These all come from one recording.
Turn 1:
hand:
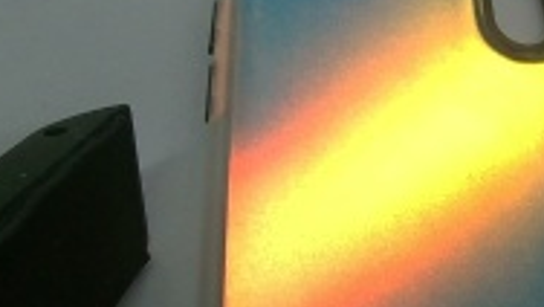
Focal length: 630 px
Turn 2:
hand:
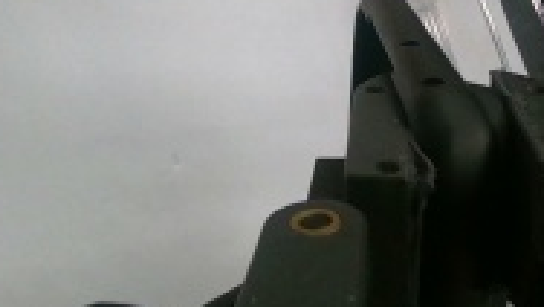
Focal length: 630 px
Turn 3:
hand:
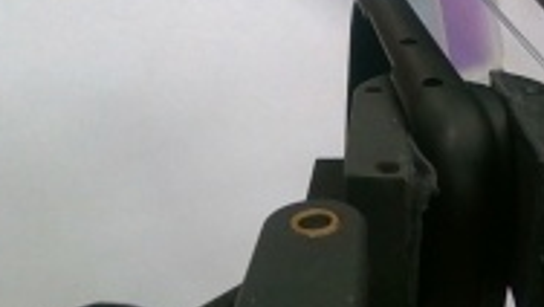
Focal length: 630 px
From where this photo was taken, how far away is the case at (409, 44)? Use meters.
Approximately 0.117 metres
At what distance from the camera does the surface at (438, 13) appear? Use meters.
Approximately 0.382 metres
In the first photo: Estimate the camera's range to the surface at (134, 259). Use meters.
Approximately 0.100 metres
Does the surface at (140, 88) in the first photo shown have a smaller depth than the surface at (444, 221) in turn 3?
No
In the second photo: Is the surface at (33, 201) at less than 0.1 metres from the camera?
No
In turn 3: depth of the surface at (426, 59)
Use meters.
Approximately 0.108 metres
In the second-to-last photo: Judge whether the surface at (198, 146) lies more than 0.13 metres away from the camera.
Yes
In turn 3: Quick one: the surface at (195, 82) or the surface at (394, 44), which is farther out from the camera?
The surface at (195, 82)
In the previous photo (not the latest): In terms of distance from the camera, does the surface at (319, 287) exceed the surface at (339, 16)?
No
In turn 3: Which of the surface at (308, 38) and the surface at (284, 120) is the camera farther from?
The surface at (308, 38)
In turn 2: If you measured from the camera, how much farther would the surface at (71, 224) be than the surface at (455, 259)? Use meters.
Approximately 0.128 metres
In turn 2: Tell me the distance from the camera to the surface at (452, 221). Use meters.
Approximately 0.086 metres
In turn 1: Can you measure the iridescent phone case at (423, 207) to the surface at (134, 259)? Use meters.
Approximately 0.048 metres
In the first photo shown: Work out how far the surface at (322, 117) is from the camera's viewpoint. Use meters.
Approximately 0.115 metres
